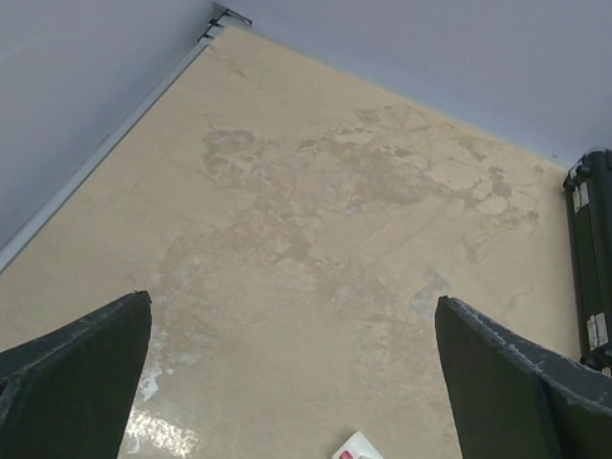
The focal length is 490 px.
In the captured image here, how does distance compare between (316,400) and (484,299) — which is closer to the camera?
(316,400)

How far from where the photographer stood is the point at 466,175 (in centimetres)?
57.7

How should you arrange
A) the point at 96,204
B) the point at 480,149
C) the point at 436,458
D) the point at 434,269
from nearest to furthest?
the point at 436,458 < the point at 96,204 < the point at 434,269 < the point at 480,149

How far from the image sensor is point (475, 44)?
1.889 feet

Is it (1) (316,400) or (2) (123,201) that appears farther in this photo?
(2) (123,201)

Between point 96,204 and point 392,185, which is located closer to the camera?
point 96,204

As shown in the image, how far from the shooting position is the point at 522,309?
48.7 cm

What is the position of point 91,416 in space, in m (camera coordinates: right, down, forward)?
(-0.048, 0.042, 0.110)

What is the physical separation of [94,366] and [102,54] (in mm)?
459

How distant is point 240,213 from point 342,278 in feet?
0.390

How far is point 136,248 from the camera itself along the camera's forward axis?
1.457 feet

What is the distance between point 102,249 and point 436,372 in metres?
0.316

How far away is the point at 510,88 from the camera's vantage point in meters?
0.598

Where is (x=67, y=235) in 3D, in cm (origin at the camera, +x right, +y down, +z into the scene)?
(-21.2, 0.6, 43.8)

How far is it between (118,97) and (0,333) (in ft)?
0.914

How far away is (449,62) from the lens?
604 mm

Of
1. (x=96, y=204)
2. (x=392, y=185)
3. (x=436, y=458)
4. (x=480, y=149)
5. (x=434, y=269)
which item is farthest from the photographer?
(x=480, y=149)

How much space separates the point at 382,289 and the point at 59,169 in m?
0.339

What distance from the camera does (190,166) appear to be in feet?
1.661

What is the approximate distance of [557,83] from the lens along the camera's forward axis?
0.571 meters

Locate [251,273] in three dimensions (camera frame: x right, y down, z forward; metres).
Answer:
(-0.049, 0.040, 0.452)

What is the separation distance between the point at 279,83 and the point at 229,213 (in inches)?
8.13

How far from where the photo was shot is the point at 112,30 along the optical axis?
48.9cm
